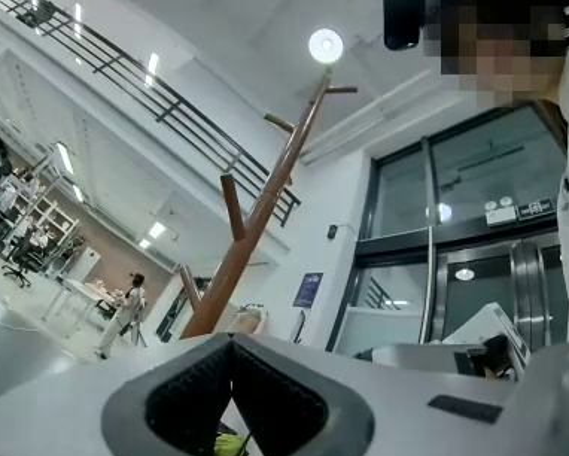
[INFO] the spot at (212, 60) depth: 3.73 m
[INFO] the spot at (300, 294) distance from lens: 2.91 m
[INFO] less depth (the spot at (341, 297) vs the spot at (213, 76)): The spot at (341, 297)
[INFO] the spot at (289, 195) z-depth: 4.28 m
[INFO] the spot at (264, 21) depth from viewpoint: 3.44 m
